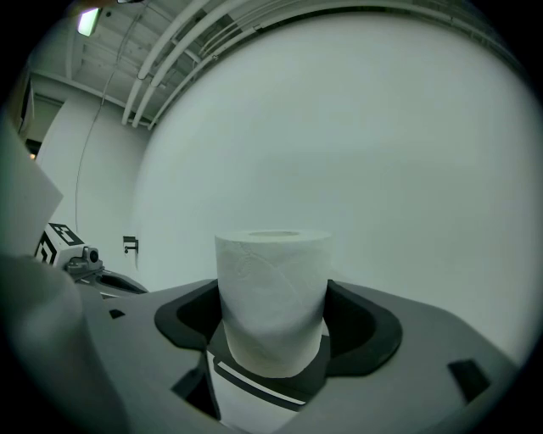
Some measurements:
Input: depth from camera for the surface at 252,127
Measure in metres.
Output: Approximately 0.247m.
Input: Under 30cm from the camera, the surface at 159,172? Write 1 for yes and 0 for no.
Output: 0
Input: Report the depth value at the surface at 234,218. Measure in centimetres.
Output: Approximately 23.1cm.
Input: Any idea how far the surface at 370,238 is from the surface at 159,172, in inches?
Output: Approximately 33.1in.
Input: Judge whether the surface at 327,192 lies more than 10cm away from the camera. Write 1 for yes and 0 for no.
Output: 1
